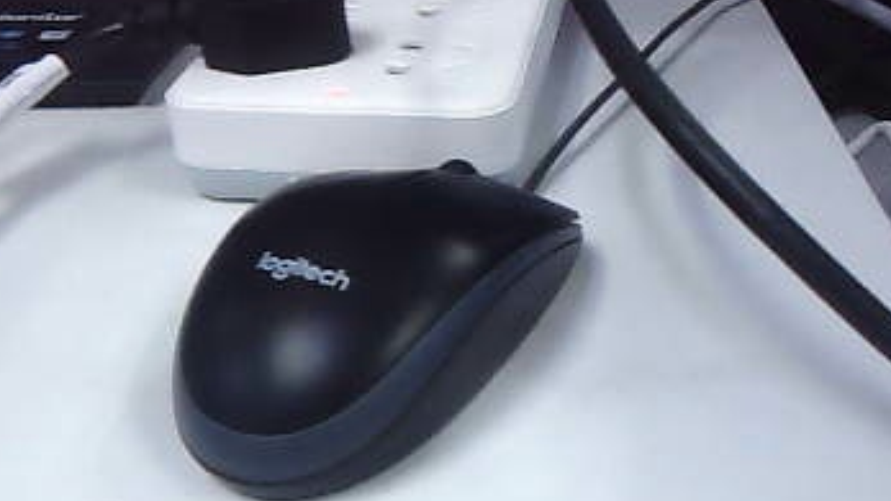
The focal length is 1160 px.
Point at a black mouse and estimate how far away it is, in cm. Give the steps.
Position in the image: (365, 301)
Edge pixels: (235, 223), (467, 397)
Size in pixels = √((467 - 235)² + (397 - 223)²) = 290 px
Physical size ≈ 6.0 cm
Depth = focal length × physical size / size in pixels = 1160 × 6.0 / 290 = 24.0 cm
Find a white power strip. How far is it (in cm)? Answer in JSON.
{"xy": [437, 83], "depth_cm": 30.0}
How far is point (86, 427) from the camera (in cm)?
23.5
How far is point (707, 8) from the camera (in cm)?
41.4
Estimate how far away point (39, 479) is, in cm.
22.2
